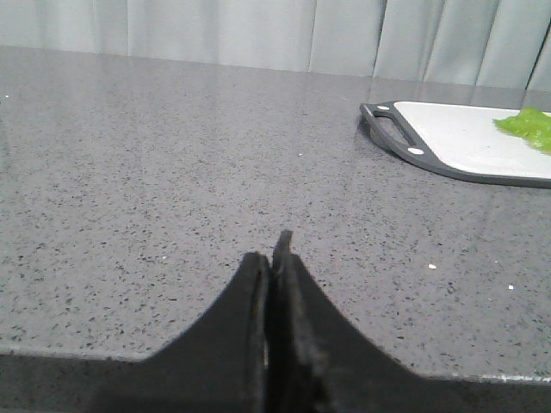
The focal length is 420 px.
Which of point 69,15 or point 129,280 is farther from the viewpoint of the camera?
point 69,15

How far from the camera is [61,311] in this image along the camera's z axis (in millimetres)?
199

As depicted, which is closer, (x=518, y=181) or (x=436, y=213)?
(x=436, y=213)

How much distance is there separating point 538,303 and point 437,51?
0.60m

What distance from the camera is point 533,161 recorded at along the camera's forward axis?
413 millimetres

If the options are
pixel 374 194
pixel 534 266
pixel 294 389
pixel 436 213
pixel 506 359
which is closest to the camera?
pixel 294 389

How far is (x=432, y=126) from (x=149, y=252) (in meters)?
0.37

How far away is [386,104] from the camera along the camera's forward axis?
0.56m

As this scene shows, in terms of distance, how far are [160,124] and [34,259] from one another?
0.24m

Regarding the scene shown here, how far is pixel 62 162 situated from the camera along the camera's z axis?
0.34 meters

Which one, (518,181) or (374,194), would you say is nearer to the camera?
(374,194)

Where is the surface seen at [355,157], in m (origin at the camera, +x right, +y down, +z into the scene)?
(0.077, -0.029, 0.405)

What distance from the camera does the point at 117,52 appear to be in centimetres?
74.0

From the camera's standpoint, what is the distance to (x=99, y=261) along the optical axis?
9.21 inches

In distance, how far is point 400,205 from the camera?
0.32m

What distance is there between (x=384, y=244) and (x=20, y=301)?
0.20 meters

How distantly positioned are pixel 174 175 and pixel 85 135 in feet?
0.40

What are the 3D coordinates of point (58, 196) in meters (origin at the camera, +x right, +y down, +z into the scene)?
(-0.150, 0.006, 0.293)

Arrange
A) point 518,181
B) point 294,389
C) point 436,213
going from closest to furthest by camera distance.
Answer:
1. point 294,389
2. point 436,213
3. point 518,181

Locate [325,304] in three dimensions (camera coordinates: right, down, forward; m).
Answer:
(0.010, 0.025, 0.091)

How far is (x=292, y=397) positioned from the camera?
0.254 feet

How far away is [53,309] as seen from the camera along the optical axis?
20.0cm

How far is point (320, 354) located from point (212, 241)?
0.20 metres
